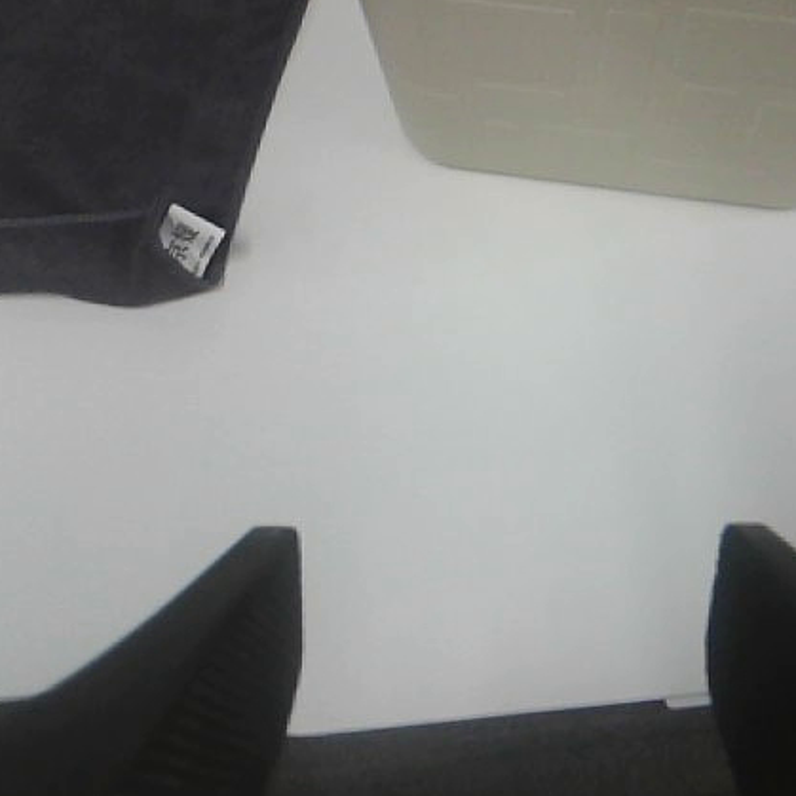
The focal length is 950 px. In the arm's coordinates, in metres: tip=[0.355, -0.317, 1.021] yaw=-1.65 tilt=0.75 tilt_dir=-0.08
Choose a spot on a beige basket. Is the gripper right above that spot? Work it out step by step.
Beige basket: pixel (707, 61)
Going straight down, the gripper lands at: (482, 691)
Offset right in the picture ≈ 0.079 m
Offset up in the picture ≈ 0.209 m
Picture right, in the arm's axes = (cos(yaw), sin(yaw)) = (cos(-1.65), sin(-1.65)) = (-0.079, -0.997)
Picture up, in the arm's axes = (-sin(yaw), cos(yaw)) = (0.997, -0.079)
Move = offset right × picture right + offset up × picture up = 0.079 × (-0.079, -0.997) + 0.209 × (0.997, -0.079) = (0.202, -0.095) m
Target = tip + move = (0.355, -0.317) + (0.202, -0.095) = (0.557, -0.412) m
Length of the move = √(0.202² + (-0.095)²) = 0.223 m
Lined up (within 0.02 m)? 0.223 ≥ 0.02, so no
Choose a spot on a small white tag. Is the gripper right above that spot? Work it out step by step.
Small white tag: pixel (192, 238)
Going straight down, the gripper lands at: (482, 691)
Offset right in the picture ≈ -0.132 m
Offset up in the picture ≈ 0.191 m
Picture right, in the arm's axes = (cos(yaw), sin(yaw)) = (cos(-1.65), sin(-1.65)) = (-0.079, -0.997)
Picture up, in the arm's axes = (-sin(yaw), cos(yaw)) = (0.997, -0.079)
Move = offset right × picture right + offset up × picture up = -0.132 × (-0.079, -0.997) + 0.191 × (0.997, -0.079) = (0.201, 0.117) m
Target = tip + move = (0.355, -0.317) + (0.201, 0.117) = (0.556, -0.200) m
Length of the move = √(0.201² + 0.117²) = 0.233 m
Lined up (within 0.02 m)? 0.233 ≥ 0.02, so no
